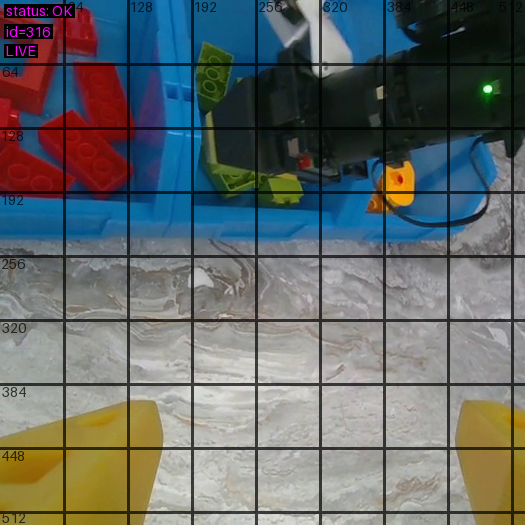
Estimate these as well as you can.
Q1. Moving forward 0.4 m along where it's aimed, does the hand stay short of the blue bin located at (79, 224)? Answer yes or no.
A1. No

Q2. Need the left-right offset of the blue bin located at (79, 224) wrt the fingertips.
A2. About 0.153 m to the left, I think.

